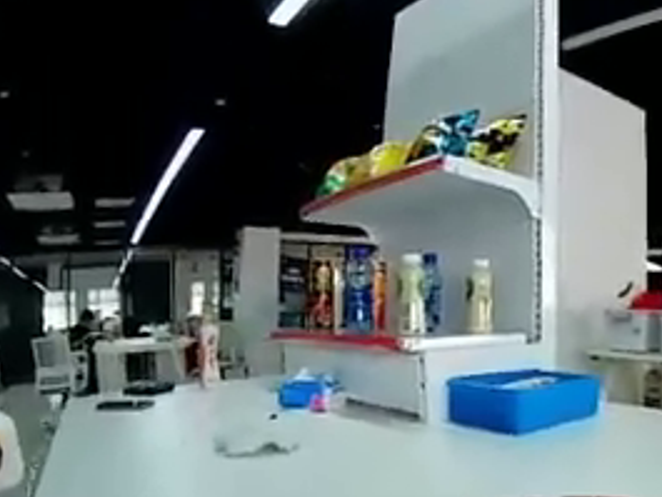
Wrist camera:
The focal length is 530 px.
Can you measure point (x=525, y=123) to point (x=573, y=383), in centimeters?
67.1
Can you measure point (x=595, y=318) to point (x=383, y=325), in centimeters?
214.2
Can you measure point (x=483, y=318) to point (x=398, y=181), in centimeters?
37.9
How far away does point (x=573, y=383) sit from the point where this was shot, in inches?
36.3
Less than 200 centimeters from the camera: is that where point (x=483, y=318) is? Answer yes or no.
Yes
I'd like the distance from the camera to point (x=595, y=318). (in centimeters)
281.9
